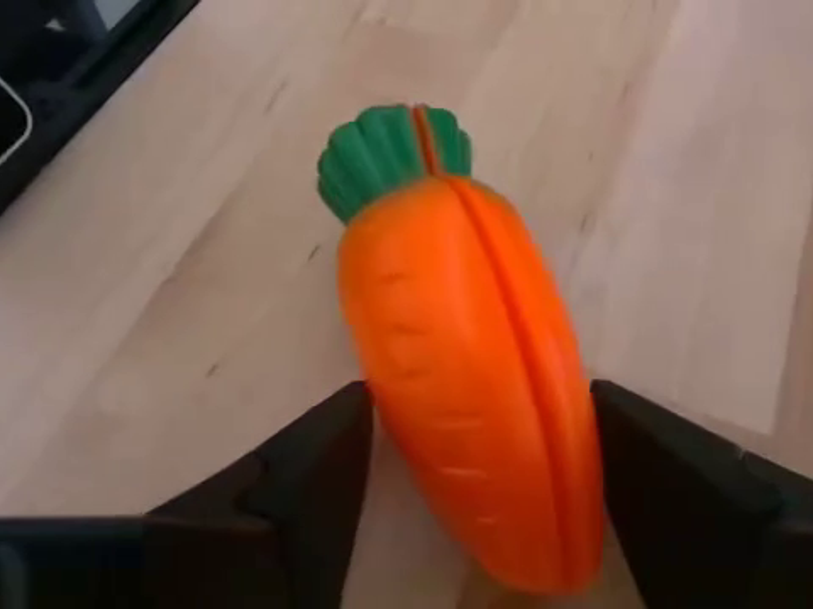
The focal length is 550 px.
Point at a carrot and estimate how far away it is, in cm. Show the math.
Location: (466, 366)
Edges: (365, 383), (569, 320)
Size in pixels = √((569 − 365)² + (383 − 320)²) = 214 px
Actual size ≈ 3.5 cm
Depth = focal length × actual size / size in pixels = 550 × 3.5 / 214 = 9.0 cm
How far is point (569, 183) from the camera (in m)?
0.137
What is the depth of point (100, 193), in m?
0.146
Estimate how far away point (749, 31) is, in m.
0.158
